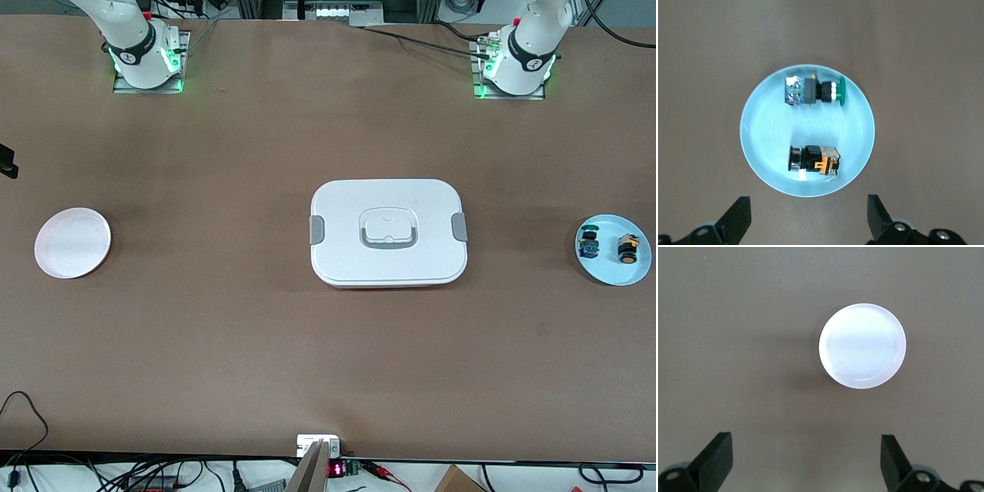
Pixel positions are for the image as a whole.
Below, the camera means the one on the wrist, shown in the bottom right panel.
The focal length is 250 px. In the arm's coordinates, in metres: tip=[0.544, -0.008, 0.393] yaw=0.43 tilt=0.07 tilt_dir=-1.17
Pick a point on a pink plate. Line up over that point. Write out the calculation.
Pink plate: pixel (862, 346)
Where the gripper would land: (819, 343)
Gap right in the picture ≈ 0.094 m
Gap up in the picture ≈ -0.009 m
Picture right, in the arm's axes = (cos(yaw), sin(yaw)) = (cos(0.43), sin(0.43)) = (0.909, 0.417)
Picture up, in the arm's axes = (-sin(yaw), cos(yaw)) = (-0.417, 0.909)
Move = gap right × picture right + gap up × picture up = 0.094 × (0.909, 0.417) + (-0.009) × (-0.417, 0.909) = (0.089, 0.031) m
Goal = tip + move = (0.544, -0.008) + (0.089, 0.031) = (0.633, 0.023) m
Length of the move = √(0.089² + 0.031²) = 0.094 m
Lined up to begin with (within 0.02 m)? 0.094 ≥ 0.02, so no
